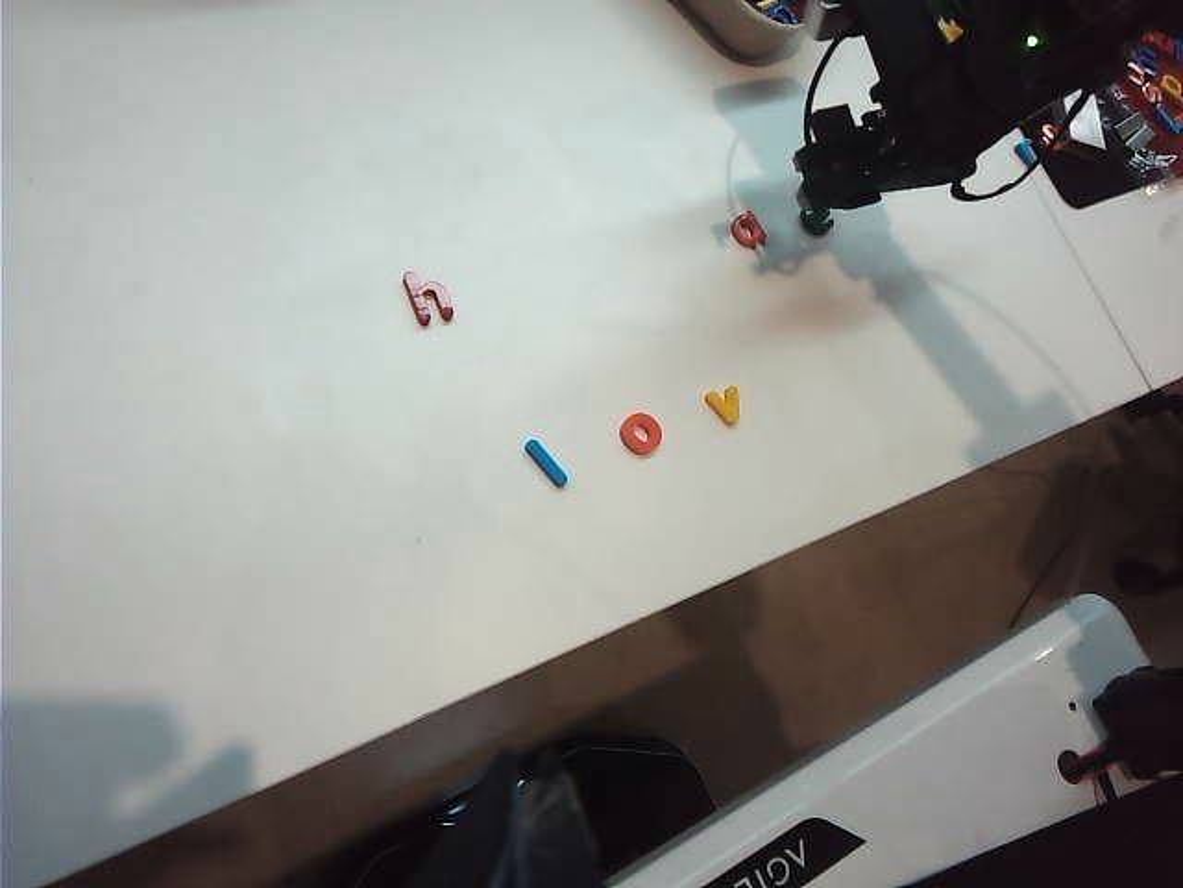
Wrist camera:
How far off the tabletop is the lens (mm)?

It's 436 mm up.

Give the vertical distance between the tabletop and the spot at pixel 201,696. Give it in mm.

Its height is 0 mm.

